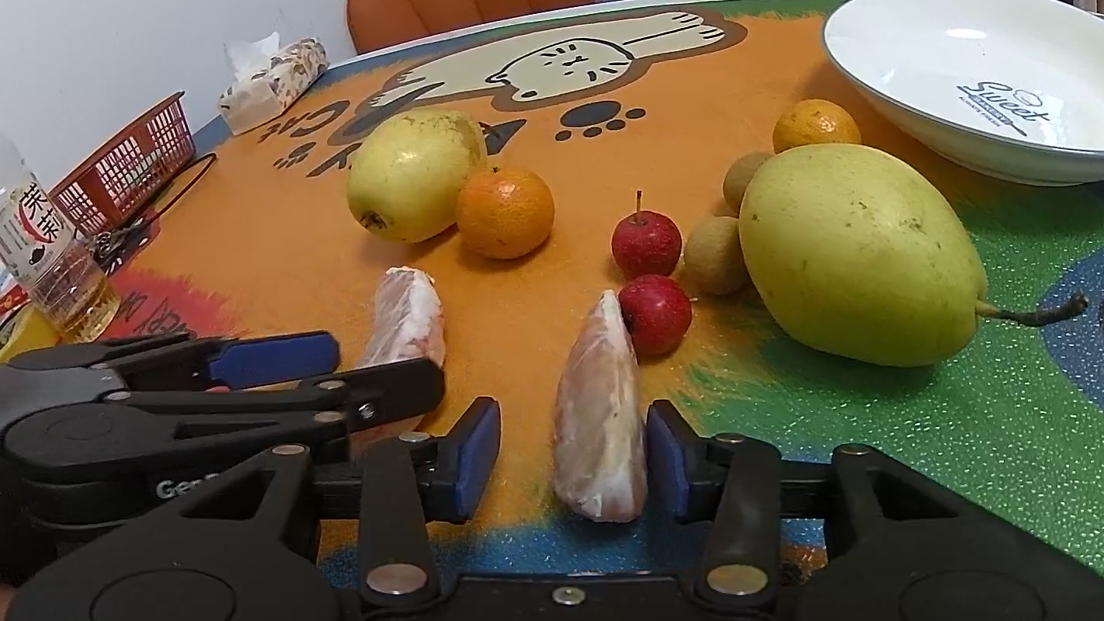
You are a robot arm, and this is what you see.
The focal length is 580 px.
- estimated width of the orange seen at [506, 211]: 4 cm.
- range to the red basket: 59 cm.
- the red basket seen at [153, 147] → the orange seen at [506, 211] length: 63 cm.
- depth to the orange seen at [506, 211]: 24 cm.
